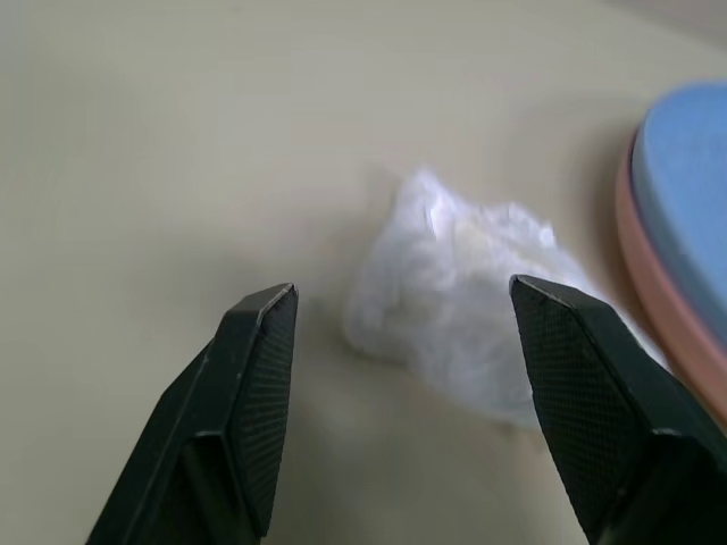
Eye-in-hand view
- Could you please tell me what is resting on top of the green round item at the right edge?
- There is no green round item at the right edge; the round items there are blue and pink.
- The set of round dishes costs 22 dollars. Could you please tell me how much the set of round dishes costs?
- 22 dollars
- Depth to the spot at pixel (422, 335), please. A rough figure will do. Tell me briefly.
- Its depth is about 121 mm.
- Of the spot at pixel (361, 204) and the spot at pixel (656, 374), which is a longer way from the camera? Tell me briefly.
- The spot at pixel (361, 204) sits farther back.
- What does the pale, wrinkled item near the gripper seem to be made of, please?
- It seems to be made of thin, translucent plastic, like a bag or wrap.
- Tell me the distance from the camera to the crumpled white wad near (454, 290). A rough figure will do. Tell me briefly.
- Around 123 mm.
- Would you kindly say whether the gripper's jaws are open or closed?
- They are open.
